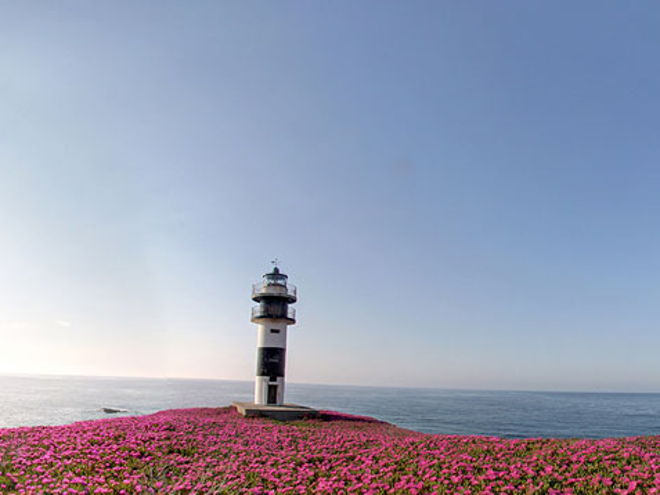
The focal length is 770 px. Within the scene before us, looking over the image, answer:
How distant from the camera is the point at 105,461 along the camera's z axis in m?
11.8

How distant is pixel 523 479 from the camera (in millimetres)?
8546

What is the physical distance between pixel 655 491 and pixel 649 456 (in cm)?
319

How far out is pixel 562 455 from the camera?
34.5ft

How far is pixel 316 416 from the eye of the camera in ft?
86.0

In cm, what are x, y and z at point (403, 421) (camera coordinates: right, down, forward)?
(720, 1604, 6868)

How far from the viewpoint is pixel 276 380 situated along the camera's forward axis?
27.8 m

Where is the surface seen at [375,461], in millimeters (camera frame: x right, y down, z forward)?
(756, 3169, 11079)

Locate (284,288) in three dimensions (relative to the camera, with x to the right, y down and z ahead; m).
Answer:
(-1.38, 1.64, 28.65)

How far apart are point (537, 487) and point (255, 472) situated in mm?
4113

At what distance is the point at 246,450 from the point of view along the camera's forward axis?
13099 millimetres

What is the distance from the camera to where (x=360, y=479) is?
9.25 m

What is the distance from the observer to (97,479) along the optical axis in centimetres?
1026

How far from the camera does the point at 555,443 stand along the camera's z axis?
13.1 meters
